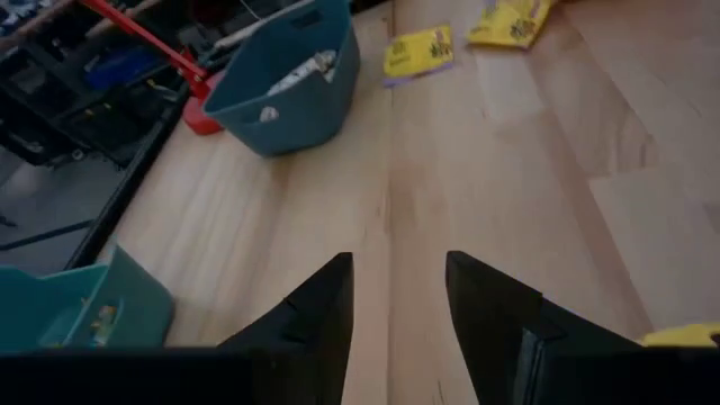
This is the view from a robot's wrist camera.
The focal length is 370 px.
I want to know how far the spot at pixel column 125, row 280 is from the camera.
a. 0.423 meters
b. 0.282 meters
b
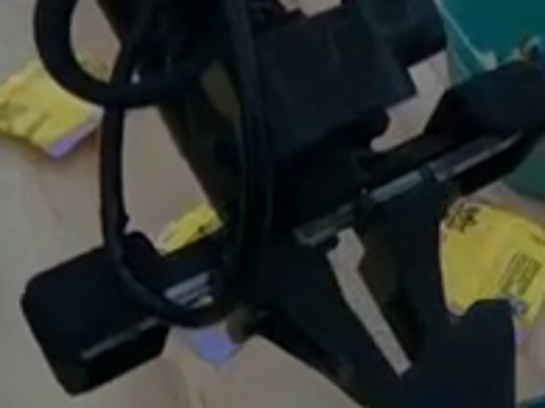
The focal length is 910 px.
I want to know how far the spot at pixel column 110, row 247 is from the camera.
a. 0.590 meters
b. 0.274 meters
b
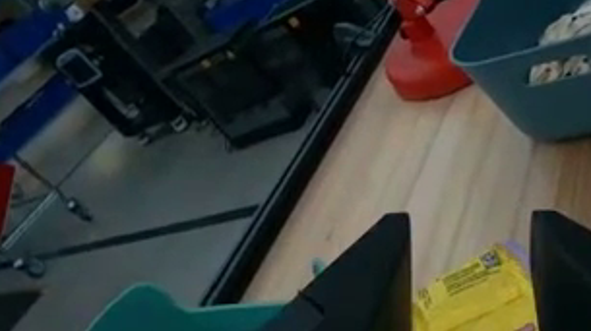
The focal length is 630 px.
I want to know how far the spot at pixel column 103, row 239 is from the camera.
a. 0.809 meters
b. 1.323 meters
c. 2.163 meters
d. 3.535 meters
d
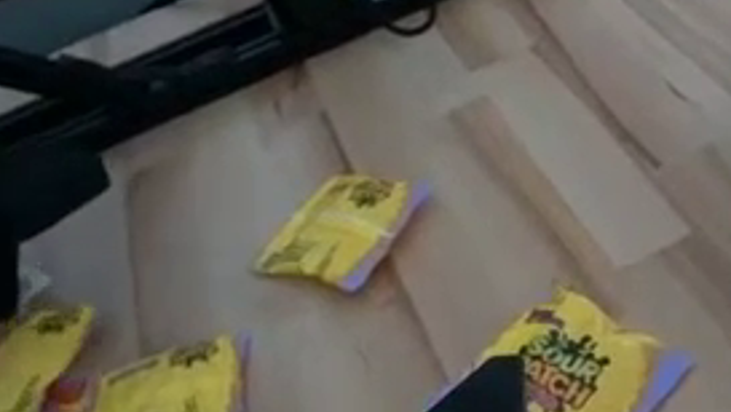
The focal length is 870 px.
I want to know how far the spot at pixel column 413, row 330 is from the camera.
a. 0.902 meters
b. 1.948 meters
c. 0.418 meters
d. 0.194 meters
c
